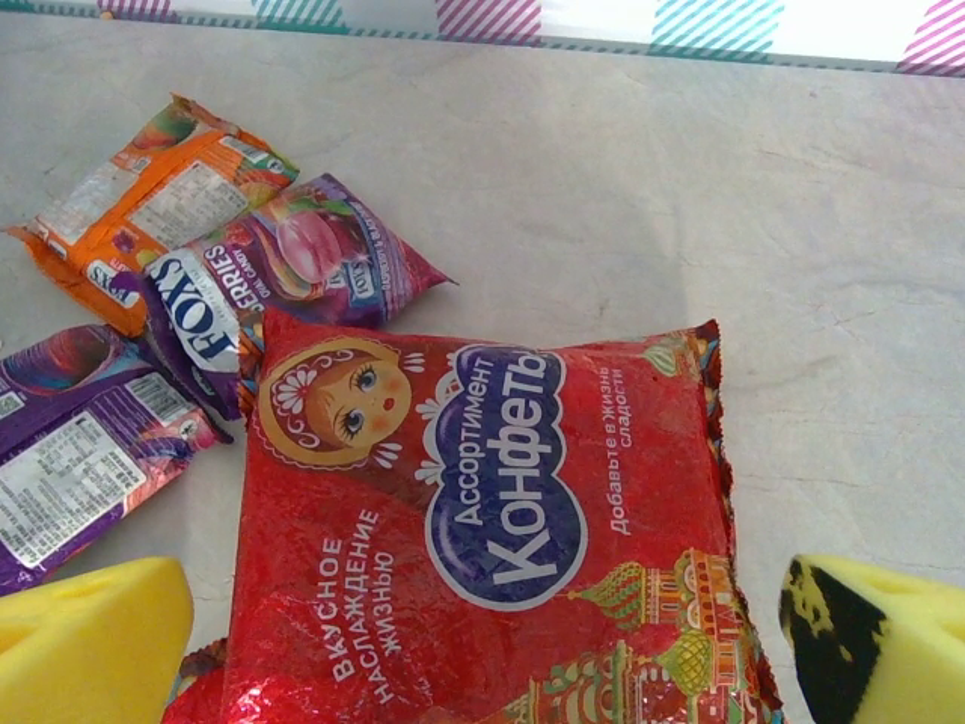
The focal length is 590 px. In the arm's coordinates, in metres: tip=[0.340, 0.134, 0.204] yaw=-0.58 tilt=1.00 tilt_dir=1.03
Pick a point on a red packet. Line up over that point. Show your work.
Red packet: pixel (490, 498)
Where the gripper would land: (510, 660)
Offset right in the image ≈ -0.006 m
Offset up in the image ≈ 0.057 m
Image right, in the arm's axes = (cos(yaw), sin(yaw)) = (cos(-0.58), sin(-0.58)) = (0.836, -0.548)
Image up, in the arm's axes = (-sin(yaw), cos(yaw)) = (0.548, 0.836)
Move = offset right × image right + offset up × image up = -0.006 × (0.836, -0.548) + 0.057 × (0.548, 0.836) = (0.026, 0.051) m
Goal = tip + move = (0.340, 0.134) + (0.026, 0.051) = (0.366, 0.185) m
Distance to move = √(0.026² + 0.051²) = 0.057 m
Lined up before moving (within 0.02 m)? 0.057 ≥ 0.02, so no
